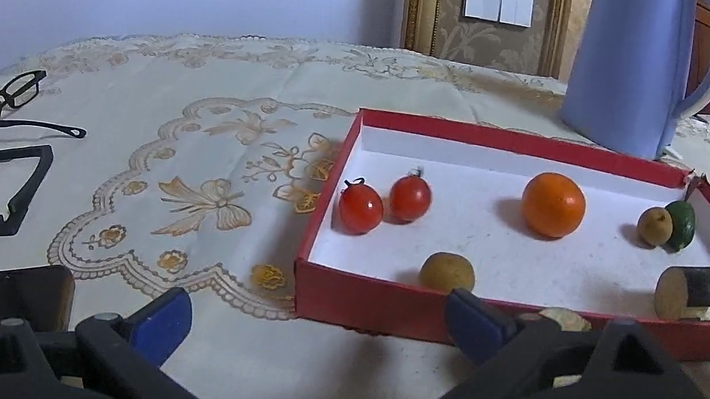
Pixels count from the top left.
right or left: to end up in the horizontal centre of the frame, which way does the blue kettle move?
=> Left.
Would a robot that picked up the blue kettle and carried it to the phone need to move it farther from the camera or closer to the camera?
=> Closer.
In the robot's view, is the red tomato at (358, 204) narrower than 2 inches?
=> Yes.
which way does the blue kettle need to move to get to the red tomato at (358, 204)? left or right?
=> Left.
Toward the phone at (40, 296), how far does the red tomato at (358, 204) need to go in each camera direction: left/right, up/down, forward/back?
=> Left by 6 inches; down by 2 inches; back by 3 inches.
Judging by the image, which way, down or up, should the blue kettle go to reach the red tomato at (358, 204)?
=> Down.
